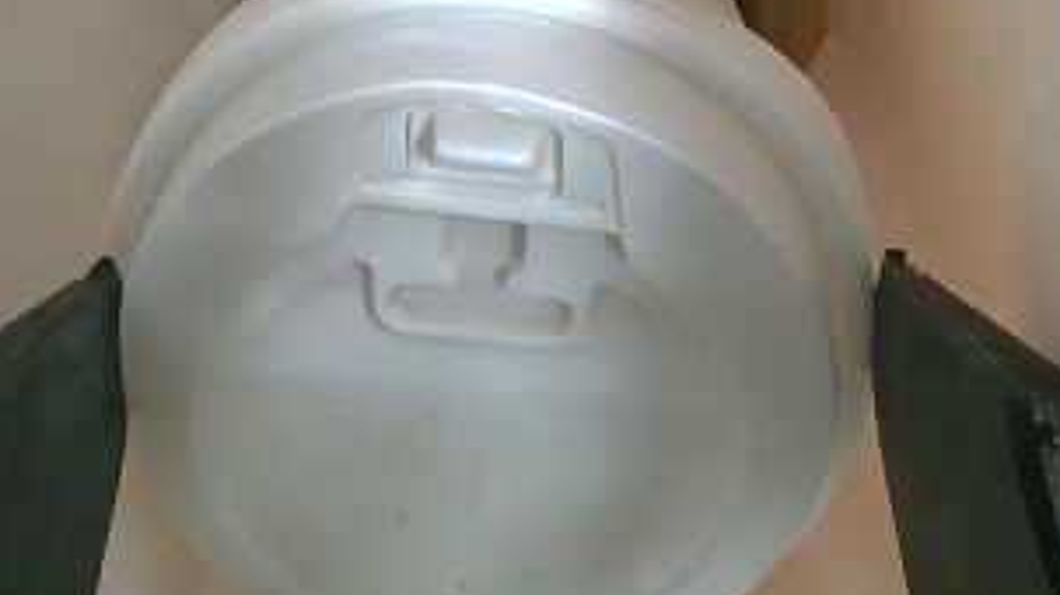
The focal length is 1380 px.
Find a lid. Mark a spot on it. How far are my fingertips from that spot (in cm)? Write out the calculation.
Where the fingertips would meet: at (502, 301), depth ≈ 14.9 cm
Lid: at (498, 250), depth ≈ 13.7 cm
Forward = object depth − fingertip depth = 13.7 − 14.9 = -1.2 cm
Right of the fingertips ≈ 0.0 cm
Down from the fingertips ≈ -0.7 cm
Distance = √(forward² + right² + down²) = √((-1.2)² + 0.0² + (-0.7)²) = 1.4 cm
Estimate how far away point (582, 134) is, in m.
0.130
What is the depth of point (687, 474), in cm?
14.6
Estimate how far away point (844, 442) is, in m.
0.144
